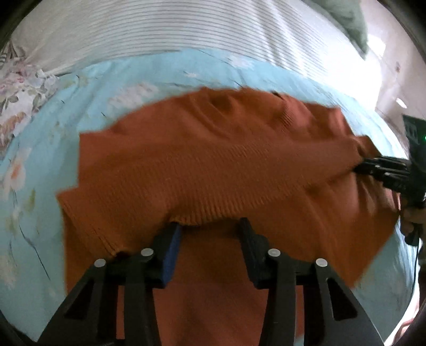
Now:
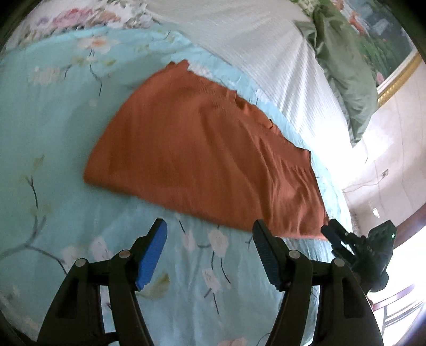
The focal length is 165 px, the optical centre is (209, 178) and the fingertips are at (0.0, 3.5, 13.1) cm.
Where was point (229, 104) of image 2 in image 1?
[206, 119]
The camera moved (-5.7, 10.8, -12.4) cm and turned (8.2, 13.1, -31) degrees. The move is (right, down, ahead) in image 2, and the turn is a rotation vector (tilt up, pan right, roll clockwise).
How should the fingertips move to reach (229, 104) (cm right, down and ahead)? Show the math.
Match in image 1: (206, 119)
Lens distortion: too large to triangulate
Estimated depth ≈ 31.8 cm
Right of the camera ≈ 4.1 cm
Down from the camera ≈ -15.4 cm
From the fingertips = (right, down, depth) - fingertips = (4.1, -15.4, 31.8) - (0.0, 3.5, 13.1) = (4.1, -18.9, 18.7) cm
Is that point where the fingertips would close? no
